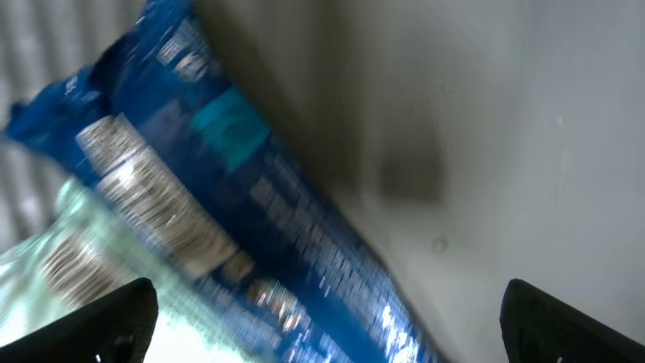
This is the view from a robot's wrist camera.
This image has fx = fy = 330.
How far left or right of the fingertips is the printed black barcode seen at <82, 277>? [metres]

Close to 0.079 m left.

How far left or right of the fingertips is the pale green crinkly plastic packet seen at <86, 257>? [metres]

Close to 0.078 m left.

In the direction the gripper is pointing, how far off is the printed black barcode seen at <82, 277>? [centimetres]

The printed black barcode seen at <82, 277>: 1.1 cm.

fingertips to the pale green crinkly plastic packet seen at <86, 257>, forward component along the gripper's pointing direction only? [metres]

0.015 m.

